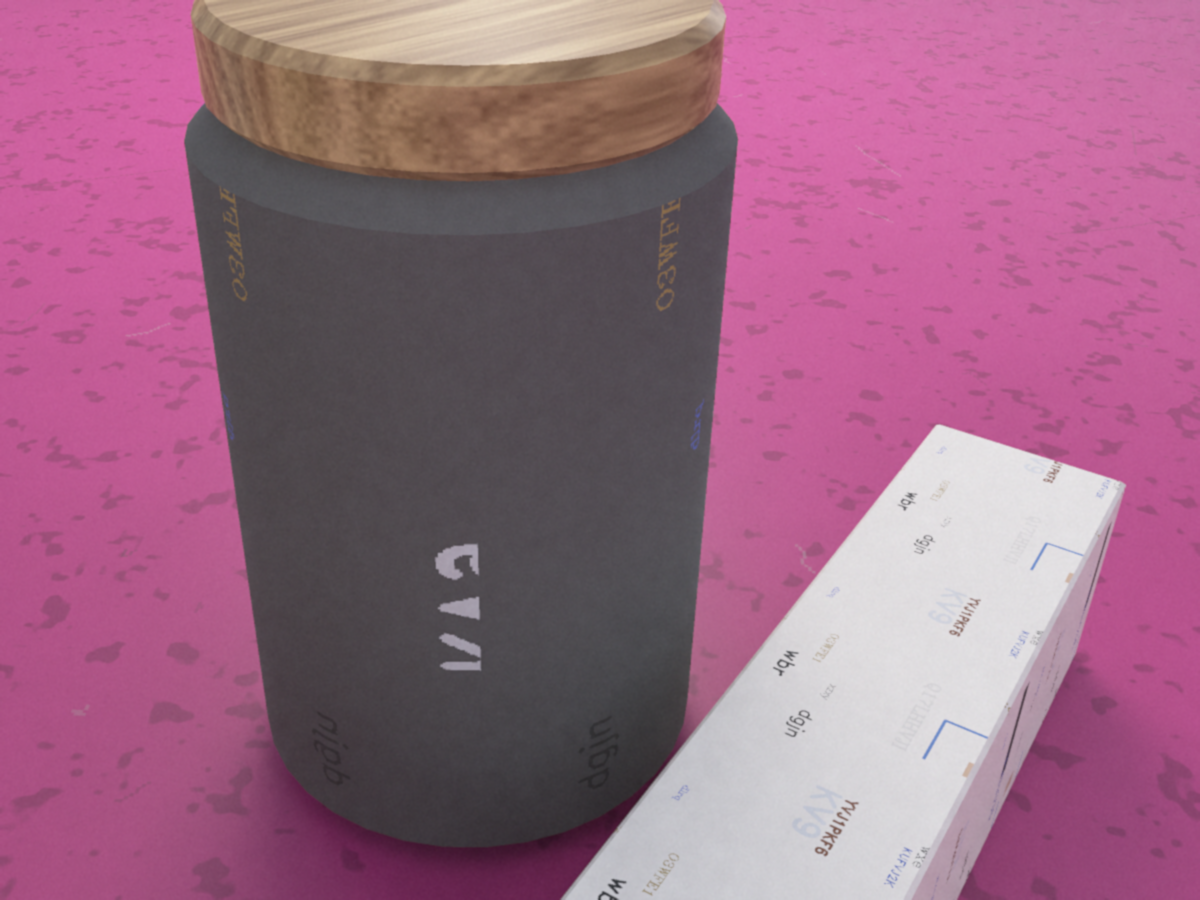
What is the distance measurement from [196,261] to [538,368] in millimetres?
289

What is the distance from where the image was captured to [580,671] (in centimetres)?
21.5

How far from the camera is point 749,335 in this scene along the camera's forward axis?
0.405m

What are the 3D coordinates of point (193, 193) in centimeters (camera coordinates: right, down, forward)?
(-5.9, -3.7, 19.2)

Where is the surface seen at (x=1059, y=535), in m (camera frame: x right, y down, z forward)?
(0.085, 0.016, 0.246)

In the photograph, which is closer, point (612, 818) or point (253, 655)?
point (612, 818)

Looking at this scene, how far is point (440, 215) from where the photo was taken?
0.553ft

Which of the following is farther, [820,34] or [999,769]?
[820,34]

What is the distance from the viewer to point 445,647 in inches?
8.11

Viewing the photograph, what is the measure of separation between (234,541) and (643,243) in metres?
0.168

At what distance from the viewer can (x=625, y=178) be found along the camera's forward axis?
0.579 ft

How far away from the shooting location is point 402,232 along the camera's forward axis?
0.168m

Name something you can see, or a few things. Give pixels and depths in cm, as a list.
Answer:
- jar (467, 387): 18.0 cm

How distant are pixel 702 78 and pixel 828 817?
10.5 cm

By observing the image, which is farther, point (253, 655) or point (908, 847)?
point (253, 655)

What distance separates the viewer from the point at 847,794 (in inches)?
7.53

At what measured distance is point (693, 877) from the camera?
0.178 metres
